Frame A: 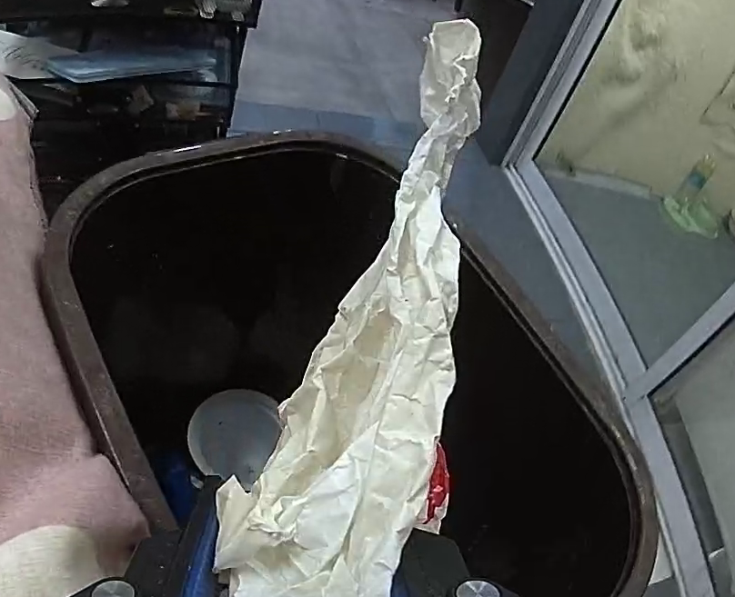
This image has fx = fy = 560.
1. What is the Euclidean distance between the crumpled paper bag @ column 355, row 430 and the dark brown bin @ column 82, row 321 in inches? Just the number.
5.7
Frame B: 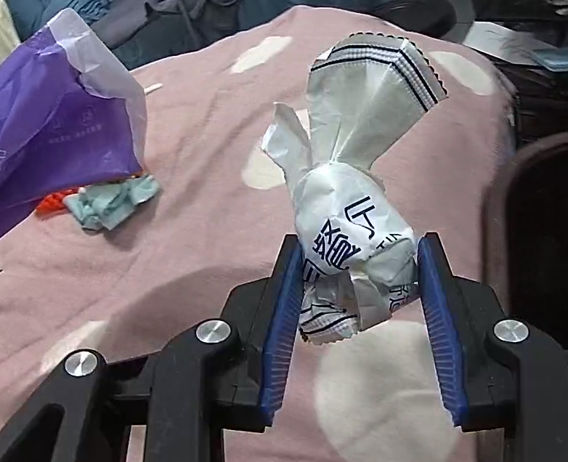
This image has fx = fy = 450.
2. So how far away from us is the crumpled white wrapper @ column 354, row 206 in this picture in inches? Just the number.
4.4
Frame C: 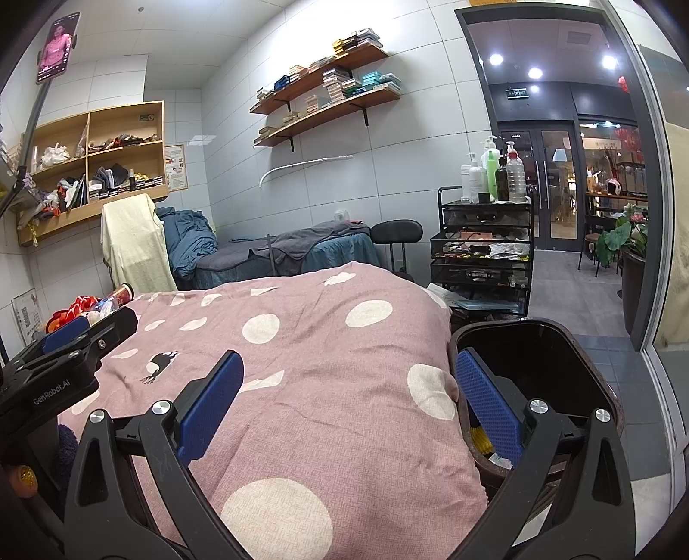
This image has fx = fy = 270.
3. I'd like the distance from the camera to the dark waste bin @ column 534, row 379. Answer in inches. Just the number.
14.9
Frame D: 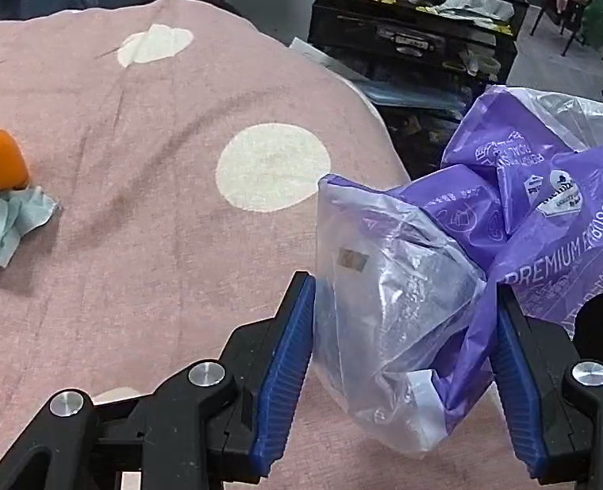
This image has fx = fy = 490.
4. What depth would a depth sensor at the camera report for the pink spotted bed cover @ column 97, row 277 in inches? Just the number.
10.1
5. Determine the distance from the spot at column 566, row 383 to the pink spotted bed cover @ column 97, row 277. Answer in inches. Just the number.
9.6
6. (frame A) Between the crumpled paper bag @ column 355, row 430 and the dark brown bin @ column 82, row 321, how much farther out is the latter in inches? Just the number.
3.9
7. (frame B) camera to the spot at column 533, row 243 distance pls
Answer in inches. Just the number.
12.6
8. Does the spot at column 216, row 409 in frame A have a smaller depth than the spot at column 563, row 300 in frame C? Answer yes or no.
yes
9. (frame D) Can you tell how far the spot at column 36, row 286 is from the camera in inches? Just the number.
9.8
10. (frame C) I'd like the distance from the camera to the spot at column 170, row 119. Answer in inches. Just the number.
90.3
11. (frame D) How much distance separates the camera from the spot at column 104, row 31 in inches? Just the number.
14.9
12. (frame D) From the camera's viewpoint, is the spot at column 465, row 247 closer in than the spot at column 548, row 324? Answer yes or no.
no
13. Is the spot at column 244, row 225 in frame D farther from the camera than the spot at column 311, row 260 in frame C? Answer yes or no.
no
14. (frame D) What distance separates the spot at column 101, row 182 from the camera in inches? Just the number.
11.1
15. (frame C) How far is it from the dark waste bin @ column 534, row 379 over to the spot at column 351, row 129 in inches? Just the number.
65.0
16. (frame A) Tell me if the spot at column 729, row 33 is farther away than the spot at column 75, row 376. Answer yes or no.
yes
